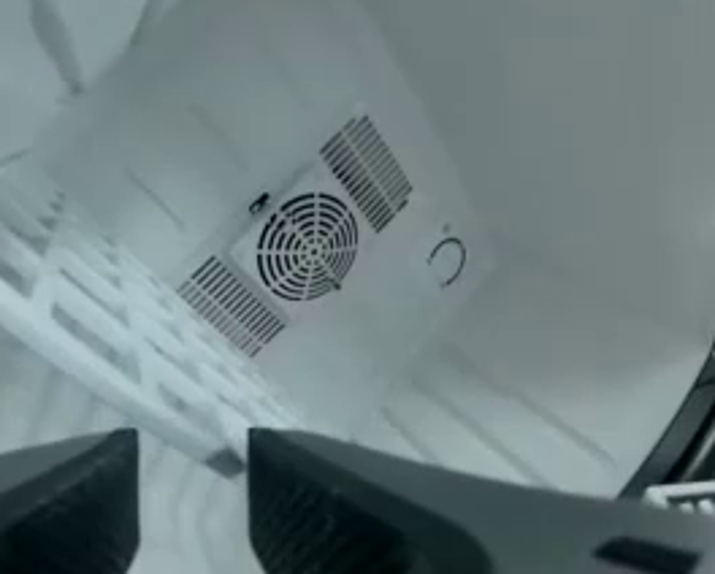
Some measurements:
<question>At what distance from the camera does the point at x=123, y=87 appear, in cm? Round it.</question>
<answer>18 centimetres.</answer>
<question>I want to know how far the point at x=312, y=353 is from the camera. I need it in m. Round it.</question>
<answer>0.33 metres.</answer>
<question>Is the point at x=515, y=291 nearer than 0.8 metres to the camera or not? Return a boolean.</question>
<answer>True</answer>
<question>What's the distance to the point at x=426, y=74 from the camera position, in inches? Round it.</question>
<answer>11 inches.</answer>
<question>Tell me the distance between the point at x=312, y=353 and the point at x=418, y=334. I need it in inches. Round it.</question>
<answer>4 inches.</answer>
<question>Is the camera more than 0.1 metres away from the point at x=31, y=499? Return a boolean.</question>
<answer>False</answer>
